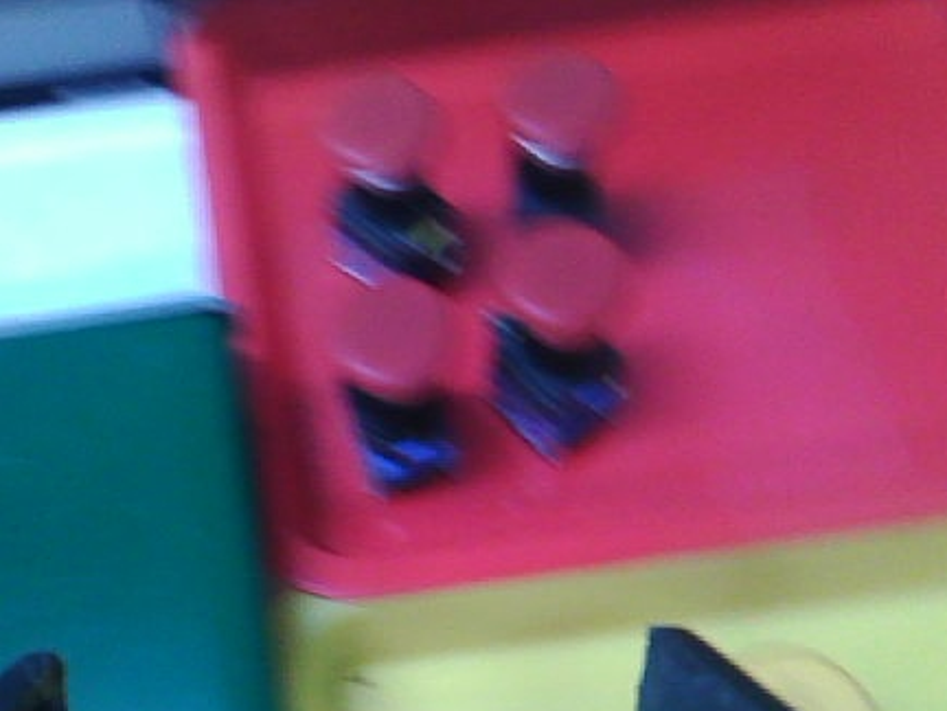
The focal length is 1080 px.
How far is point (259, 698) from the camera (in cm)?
27.1
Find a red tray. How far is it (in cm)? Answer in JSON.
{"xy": [827, 167], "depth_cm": 41.9}
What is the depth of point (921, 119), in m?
0.427
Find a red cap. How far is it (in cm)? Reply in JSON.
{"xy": [389, 343], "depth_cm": 30.4}
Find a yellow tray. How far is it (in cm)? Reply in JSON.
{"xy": [428, 696], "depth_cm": 33.6}
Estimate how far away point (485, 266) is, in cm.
40.8
